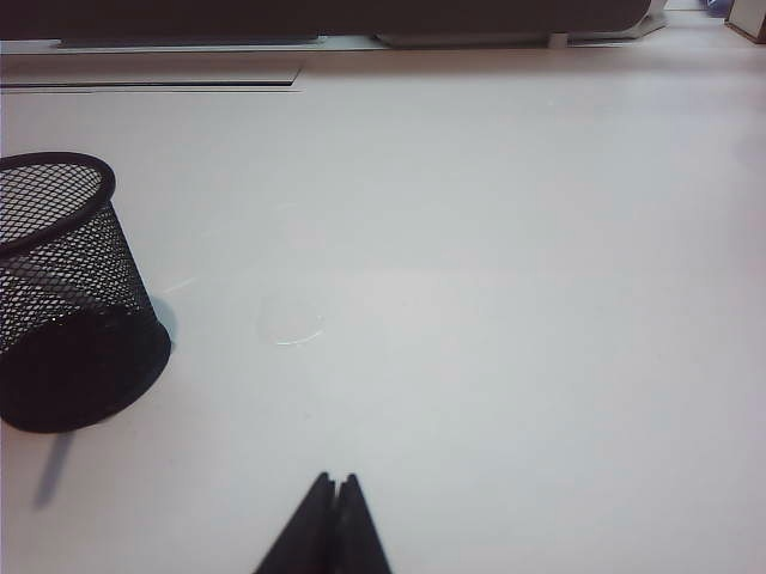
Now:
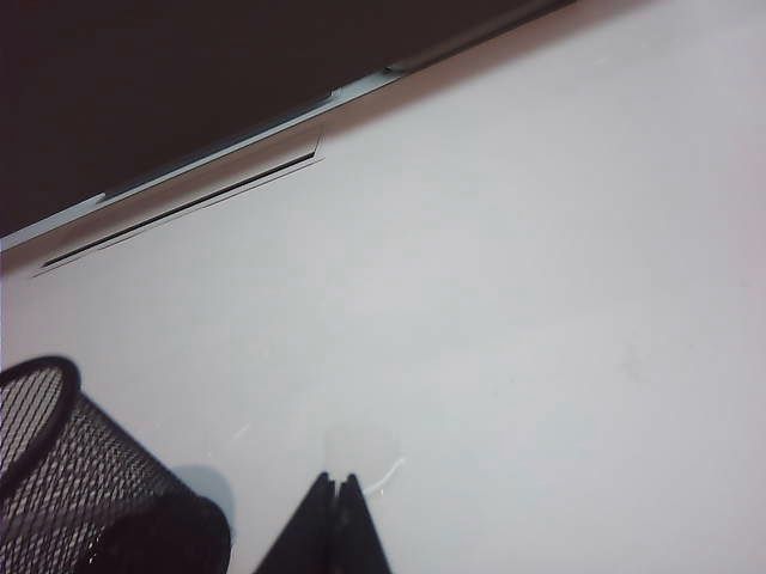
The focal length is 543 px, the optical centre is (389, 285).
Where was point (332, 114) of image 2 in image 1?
[315, 55]
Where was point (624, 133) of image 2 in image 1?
[546, 165]
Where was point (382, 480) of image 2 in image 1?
[303, 339]
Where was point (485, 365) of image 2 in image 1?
[397, 287]
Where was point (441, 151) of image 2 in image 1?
[406, 125]
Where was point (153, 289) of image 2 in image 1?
[113, 148]
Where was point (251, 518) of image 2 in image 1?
[191, 339]
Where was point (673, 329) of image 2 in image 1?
[528, 300]
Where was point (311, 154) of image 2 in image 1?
[289, 83]
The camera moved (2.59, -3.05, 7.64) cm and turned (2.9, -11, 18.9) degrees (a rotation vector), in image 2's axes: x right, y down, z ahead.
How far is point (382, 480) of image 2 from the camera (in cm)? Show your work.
Match in image 1: (303, 339)
Lens distortion: small
With the camera's turn undone = (303, 339) rotated by (-2.9, 11, -18.9) degrees = (432, 374)
Shift in y = 374 - 480 = -106 px
Pixels from centre = 374 - 285 = 89 px
Depth = (focal length · move down - pixels from centre · move ahead) / shift = (543 · (-3.05) - 89 · 7.64) / (-106) = (-1656.15 - 679.96) / (-106) = -2336.11 / (-106) = 22.0 cm
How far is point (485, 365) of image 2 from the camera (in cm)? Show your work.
Match in image 1: (397, 287)
Lens distortion: small
With the camera's turn undone = (397, 287) rotated by (-2.9, 11, -18.9) degrees = (506, 294)
Shift in y = 294 - 365 = -71 px
Pixels from centre = 294 - 285 = 9 px
Depth = (focal length · move down - pixels from centre · move ahead) / shift = (543 · (-3.05) - 9 · 7.64) / (-71) = (-1656.15 - 68.76) / (-71) = -1724.91 / (-71) = 24.3 cm
